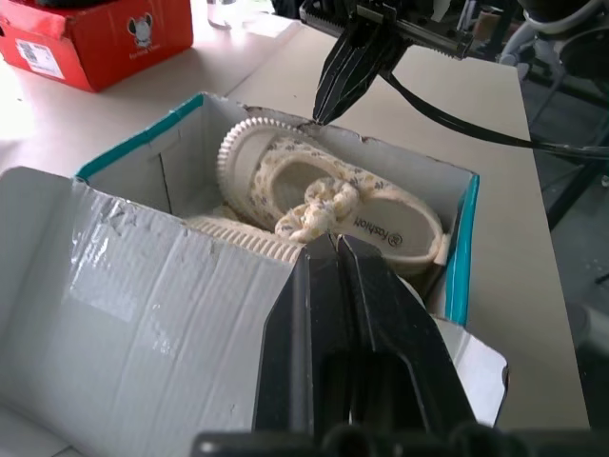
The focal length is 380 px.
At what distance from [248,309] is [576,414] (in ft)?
0.739

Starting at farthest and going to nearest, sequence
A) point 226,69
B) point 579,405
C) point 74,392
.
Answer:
point 226,69 > point 579,405 > point 74,392

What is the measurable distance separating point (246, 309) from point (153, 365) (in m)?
0.046

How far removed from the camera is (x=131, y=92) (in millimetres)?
452

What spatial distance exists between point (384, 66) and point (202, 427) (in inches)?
8.63

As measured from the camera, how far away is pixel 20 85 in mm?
439

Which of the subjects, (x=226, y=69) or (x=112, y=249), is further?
(x=226, y=69)

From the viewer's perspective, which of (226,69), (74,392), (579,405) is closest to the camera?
(74,392)

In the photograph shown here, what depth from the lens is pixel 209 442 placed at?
0.164 ft

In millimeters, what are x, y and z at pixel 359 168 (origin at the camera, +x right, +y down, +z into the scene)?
(37, -39, 249)

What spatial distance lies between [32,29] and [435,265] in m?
0.478

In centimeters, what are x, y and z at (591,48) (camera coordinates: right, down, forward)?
(23.5, -14.6, 30.1)

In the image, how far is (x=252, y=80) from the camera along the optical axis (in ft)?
1.666

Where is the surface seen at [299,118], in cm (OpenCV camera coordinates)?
(-0.3, -7.8, 26.8)

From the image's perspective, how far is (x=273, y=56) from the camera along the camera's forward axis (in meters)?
0.572

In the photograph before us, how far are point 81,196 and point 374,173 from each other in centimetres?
18.3

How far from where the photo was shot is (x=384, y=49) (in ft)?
0.725

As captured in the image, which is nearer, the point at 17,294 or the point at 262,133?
the point at 17,294

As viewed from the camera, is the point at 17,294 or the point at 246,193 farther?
the point at 246,193

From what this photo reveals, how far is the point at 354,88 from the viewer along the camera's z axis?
223mm

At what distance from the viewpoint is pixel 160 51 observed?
1.660 ft

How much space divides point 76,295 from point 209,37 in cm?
54.1

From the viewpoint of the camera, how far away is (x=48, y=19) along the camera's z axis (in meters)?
0.388
